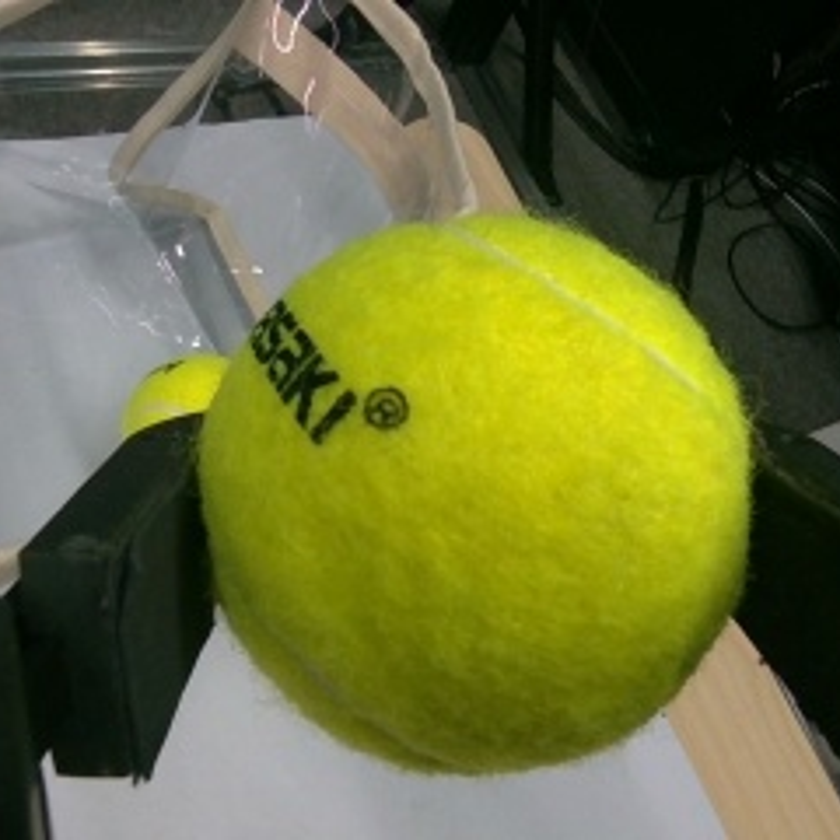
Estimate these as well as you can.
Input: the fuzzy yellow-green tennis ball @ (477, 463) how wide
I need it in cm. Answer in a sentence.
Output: Measured across, the fuzzy yellow-green tennis ball @ (477, 463) comes to 5.6 centimetres.
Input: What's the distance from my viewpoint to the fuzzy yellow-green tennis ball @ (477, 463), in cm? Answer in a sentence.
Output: The fuzzy yellow-green tennis ball @ (477, 463) has a depth from the camera of 6.9 centimetres.
